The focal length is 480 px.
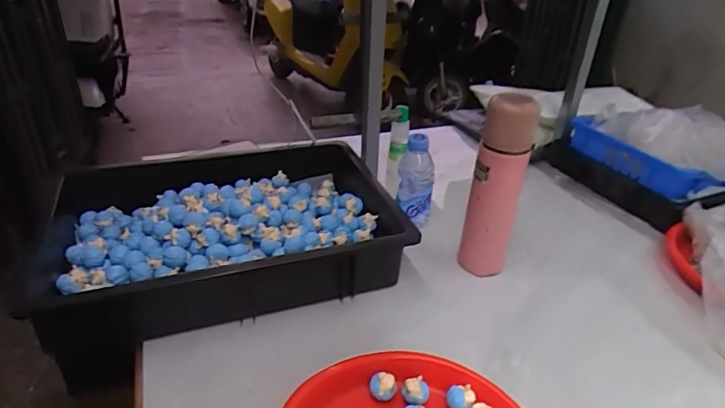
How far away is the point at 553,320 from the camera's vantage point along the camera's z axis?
63.4 cm

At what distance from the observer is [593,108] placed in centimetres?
105.6

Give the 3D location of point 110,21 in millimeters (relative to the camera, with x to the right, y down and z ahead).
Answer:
(-1056, -767, 2022)

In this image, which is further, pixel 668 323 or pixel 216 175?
pixel 216 175

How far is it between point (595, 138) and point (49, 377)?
1.508m

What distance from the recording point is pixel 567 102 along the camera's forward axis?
92.7cm

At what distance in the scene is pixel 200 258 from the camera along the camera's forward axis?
60.6cm

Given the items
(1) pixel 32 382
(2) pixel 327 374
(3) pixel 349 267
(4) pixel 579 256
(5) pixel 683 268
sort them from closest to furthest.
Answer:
(2) pixel 327 374 → (3) pixel 349 267 → (5) pixel 683 268 → (4) pixel 579 256 → (1) pixel 32 382

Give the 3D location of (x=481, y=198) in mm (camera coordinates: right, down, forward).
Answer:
(155, -7, 632)

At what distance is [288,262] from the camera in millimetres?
549

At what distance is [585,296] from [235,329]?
476mm

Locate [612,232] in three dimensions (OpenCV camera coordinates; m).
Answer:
(0.415, 0.048, 0.800)

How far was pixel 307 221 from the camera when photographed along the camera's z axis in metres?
0.690

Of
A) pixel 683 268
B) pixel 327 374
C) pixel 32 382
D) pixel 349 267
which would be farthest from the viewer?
pixel 32 382

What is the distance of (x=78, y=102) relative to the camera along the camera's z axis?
1.748 meters

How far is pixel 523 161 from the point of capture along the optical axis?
603 mm

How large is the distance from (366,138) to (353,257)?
0.300m

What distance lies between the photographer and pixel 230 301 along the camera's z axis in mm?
561

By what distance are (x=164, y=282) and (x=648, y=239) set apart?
72.8 cm

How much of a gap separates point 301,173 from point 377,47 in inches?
9.39

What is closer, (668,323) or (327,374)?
(327,374)

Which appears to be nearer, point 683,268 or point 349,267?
point 349,267

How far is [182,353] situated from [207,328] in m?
0.038
